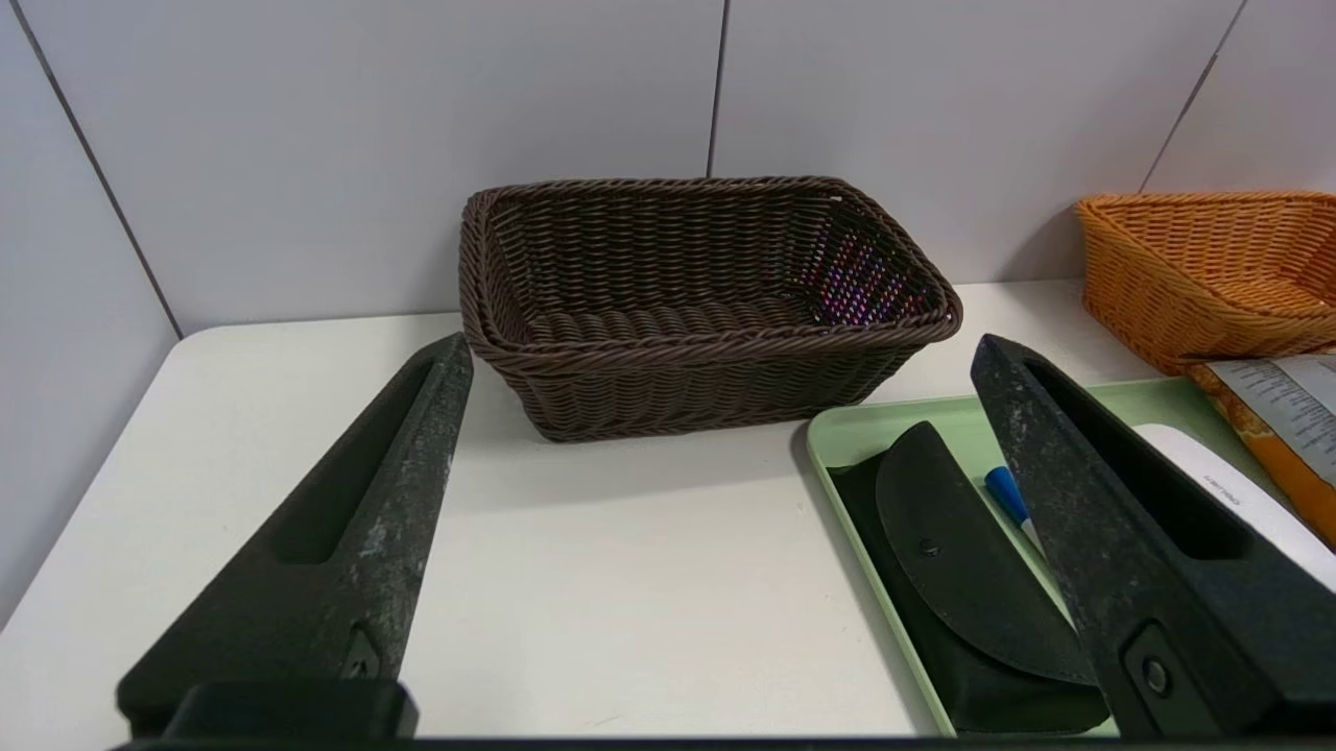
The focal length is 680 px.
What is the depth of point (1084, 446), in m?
0.089
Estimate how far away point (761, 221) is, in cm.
52.7
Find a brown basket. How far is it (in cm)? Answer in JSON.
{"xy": [689, 304], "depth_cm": 54.7}
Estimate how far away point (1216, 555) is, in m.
0.075
